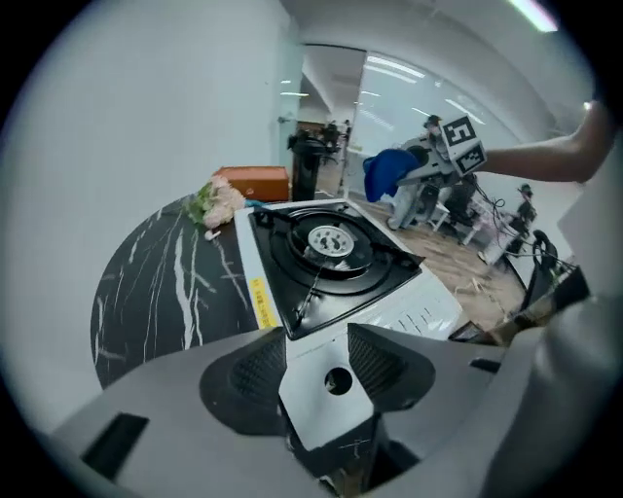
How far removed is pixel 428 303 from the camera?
15.8cm

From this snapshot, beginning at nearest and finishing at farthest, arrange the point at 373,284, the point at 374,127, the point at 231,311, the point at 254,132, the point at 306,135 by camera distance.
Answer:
1. the point at 373,284
2. the point at 231,311
3. the point at 306,135
4. the point at 254,132
5. the point at 374,127

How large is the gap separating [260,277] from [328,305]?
0.261ft

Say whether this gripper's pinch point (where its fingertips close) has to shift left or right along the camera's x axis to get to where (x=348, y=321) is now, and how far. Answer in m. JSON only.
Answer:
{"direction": "right", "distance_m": 0.026}

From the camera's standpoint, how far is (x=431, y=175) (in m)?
0.219

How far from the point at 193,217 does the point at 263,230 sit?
10.85 inches

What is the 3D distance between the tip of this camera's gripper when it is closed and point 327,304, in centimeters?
3.6

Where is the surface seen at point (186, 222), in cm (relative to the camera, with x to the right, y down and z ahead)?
(-34.8, -8.3, 32.6)

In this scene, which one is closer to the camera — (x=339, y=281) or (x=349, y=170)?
(x=339, y=281)

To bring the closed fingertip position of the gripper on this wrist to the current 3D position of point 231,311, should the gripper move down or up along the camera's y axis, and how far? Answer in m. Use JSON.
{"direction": "down", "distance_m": 0.037}

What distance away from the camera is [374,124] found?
5.802 ft

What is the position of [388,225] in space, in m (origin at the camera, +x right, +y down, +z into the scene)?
(1.101, -0.400, 2.006)

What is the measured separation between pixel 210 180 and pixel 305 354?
0.416 metres

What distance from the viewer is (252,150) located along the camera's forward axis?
1.284 meters

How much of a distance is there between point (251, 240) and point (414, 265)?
0.781 ft

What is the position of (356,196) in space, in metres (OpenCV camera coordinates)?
(0.759, -0.980, 2.453)

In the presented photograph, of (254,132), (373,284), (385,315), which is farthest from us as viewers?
(254,132)

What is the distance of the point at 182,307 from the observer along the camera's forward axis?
18.1 cm

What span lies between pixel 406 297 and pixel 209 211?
0.405 metres

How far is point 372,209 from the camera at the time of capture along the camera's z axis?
2246 mm

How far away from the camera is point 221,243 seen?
29.1 centimetres

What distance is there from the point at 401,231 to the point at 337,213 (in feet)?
6.708

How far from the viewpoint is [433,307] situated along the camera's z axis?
0.154m

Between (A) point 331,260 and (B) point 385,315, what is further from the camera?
(A) point 331,260

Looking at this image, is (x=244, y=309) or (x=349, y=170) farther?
(x=349, y=170)

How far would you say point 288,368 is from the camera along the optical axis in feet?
0.323

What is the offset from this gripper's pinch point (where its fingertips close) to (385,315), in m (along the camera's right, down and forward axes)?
(0.070, 0.015, 0.033)
